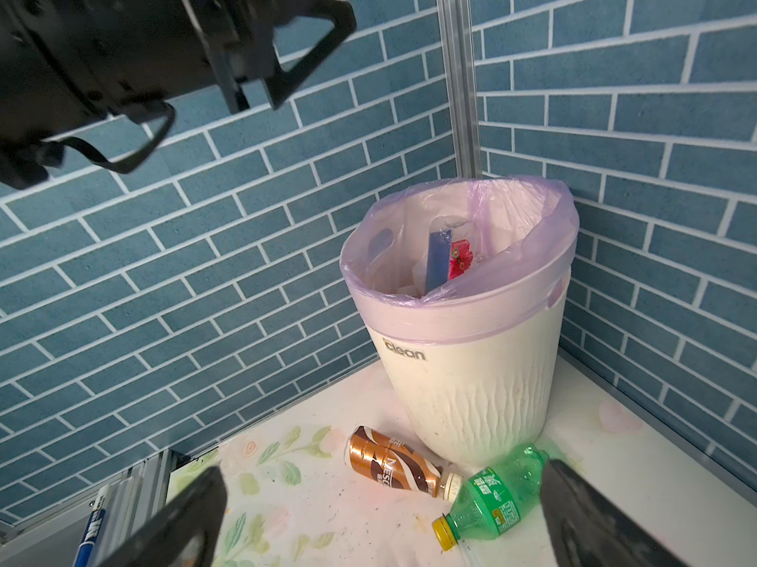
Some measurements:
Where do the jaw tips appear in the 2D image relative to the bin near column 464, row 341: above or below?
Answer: below
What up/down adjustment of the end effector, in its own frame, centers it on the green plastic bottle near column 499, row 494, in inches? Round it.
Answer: down by 11 inches
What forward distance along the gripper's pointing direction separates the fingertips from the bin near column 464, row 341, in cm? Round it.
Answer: 19 centimeters
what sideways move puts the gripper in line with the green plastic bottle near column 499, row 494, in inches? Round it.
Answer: right by 6 inches
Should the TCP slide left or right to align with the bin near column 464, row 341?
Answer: right
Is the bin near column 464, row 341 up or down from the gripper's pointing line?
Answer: down
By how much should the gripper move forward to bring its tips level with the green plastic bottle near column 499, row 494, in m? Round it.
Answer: 0.17 meters
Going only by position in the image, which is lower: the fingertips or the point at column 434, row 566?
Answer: the point at column 434, row 566
